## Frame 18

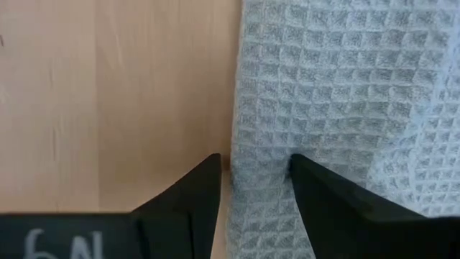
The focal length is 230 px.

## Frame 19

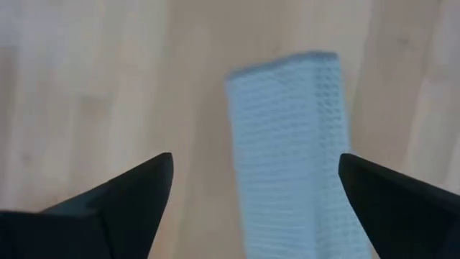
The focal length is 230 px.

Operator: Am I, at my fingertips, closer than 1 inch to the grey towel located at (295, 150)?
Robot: No.
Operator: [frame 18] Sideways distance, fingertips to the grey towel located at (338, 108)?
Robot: It's 1.5 inches to the right.
